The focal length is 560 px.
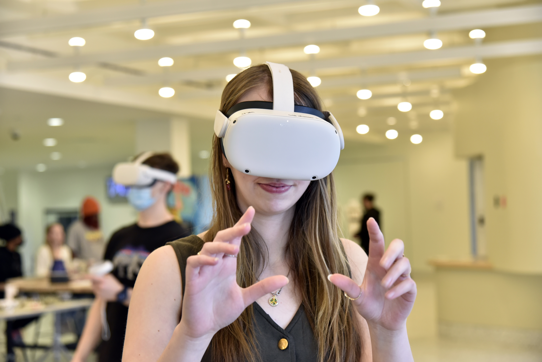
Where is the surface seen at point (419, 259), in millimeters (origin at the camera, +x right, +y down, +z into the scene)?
(3293, 1736, 12477)

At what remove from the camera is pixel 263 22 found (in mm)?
5688

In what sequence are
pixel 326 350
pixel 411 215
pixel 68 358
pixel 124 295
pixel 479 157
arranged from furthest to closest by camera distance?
pixel 411 215
pixel 479 157
pixel 68 358
pixel 124 295
pixel 326 350

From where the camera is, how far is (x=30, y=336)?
7.53m

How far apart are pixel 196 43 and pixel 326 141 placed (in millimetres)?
3726

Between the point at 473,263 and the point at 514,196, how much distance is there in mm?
1018

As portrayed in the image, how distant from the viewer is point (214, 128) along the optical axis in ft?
3.83

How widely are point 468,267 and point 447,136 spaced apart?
20.7ft

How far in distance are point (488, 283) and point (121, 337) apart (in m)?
5.21

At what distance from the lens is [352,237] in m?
9.39

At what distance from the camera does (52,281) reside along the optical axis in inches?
230

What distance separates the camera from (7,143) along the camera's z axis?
10258 millimetres

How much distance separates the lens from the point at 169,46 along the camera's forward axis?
4.66 m

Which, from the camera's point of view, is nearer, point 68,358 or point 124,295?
point 124,295

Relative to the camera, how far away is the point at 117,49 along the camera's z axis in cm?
630

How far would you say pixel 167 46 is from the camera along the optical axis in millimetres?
4664

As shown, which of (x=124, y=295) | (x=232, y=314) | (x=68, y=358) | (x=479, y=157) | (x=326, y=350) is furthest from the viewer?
(x=479, y=157)

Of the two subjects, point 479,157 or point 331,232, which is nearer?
point 331,232

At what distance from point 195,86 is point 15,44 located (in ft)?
8.87

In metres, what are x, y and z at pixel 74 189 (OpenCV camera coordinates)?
(-5.39, 0.24, 15.45)

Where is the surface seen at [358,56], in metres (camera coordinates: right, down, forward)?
(0.78, -1.11, 5.06)

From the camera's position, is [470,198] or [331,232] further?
[470,198]

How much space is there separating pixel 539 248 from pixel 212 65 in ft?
14.5
